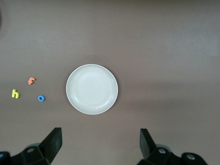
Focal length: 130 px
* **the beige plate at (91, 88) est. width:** 198 mm.
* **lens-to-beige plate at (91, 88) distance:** 526 mm.
